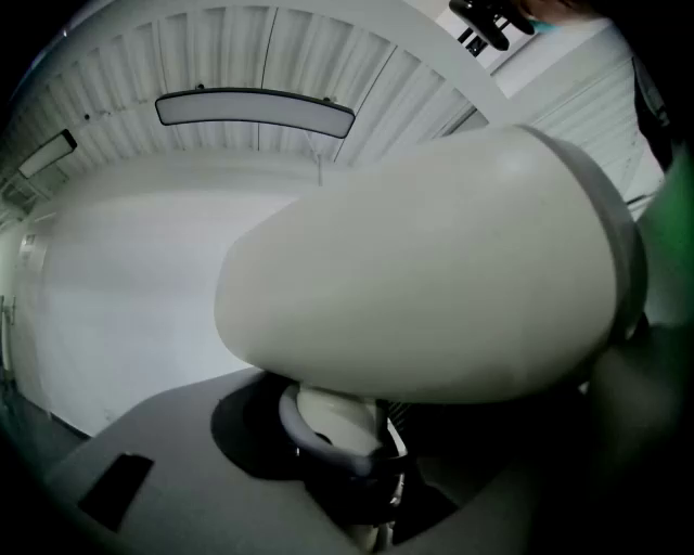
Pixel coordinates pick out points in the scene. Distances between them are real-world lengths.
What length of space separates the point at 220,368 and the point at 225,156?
4.817 ft

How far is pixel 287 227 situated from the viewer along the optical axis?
64 millimetres

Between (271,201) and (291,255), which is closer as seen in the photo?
(291,255)

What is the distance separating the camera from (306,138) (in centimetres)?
103.4

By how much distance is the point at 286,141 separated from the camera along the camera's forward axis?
1.058m

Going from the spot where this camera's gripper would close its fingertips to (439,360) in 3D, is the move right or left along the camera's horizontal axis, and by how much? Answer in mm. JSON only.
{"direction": "right", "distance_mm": 19}

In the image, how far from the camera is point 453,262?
0.036m

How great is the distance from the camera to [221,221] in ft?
2.745

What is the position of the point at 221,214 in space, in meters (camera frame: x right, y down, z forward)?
(-0.780, -0.398, 0.845)

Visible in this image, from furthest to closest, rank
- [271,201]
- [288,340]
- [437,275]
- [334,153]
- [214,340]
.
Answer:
[334,153] > [271,201] > [214,340] > [288,340] > [437,275]

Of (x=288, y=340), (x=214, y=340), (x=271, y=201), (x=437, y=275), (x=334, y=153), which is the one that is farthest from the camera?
(x=334, y=153)

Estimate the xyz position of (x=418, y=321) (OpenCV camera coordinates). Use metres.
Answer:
(0.019, 0.011, 0.040)

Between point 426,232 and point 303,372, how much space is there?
2.75 inches

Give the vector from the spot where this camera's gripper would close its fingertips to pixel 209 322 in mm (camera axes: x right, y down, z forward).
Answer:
(-728, 186, 593)

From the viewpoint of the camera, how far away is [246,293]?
0.228 ft

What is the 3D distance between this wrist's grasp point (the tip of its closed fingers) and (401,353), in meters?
0.074

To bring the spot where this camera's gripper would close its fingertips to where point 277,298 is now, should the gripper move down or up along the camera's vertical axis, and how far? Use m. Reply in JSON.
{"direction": "up", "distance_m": 0.045}

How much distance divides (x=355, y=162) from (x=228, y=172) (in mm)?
1072

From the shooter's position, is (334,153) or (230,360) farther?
(334,153)

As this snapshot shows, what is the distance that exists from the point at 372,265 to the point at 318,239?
22 millimetres

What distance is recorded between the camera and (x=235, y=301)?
0.073 metres

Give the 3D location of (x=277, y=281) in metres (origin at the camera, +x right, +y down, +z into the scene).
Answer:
(-0.027, 0.002, 0.060)

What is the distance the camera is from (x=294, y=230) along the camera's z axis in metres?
0.061

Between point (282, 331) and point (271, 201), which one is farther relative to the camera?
point (271, 201)

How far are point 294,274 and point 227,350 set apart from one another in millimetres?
968

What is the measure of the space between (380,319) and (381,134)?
5.185 feet

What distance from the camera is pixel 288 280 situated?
5.7 cm
